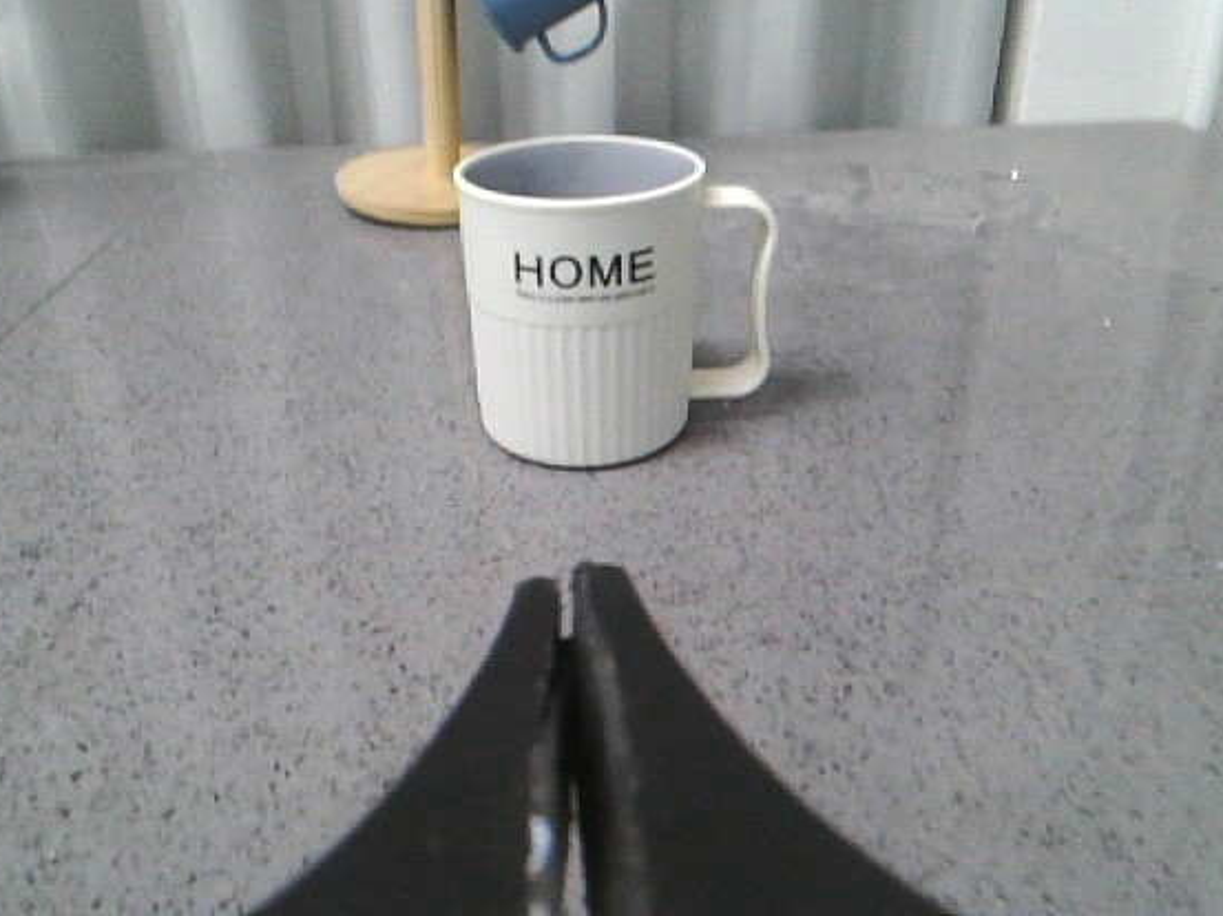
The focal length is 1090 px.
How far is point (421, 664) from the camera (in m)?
0.287
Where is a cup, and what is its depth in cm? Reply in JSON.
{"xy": [580, 229], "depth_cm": 33.1}
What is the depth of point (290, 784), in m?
0.253
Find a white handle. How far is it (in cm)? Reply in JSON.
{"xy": [713, 383], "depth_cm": 40.2}
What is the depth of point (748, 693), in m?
0.276
